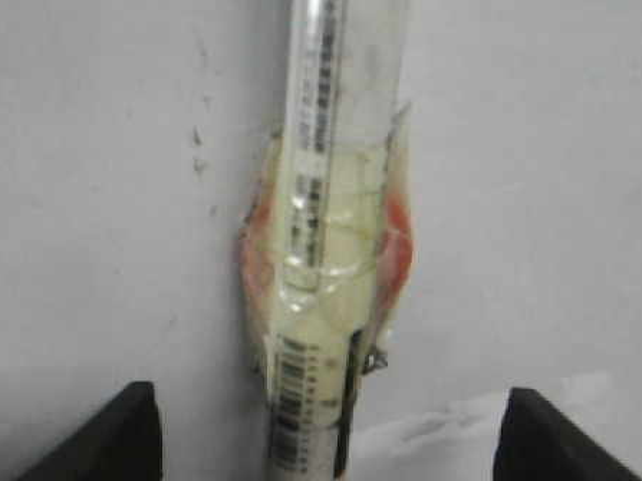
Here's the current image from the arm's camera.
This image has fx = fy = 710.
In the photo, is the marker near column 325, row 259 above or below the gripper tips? The marker near column 325, row 259 appears above the gripper tips in the photo.
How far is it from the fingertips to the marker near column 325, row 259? The gap is 3.3 centimeters.
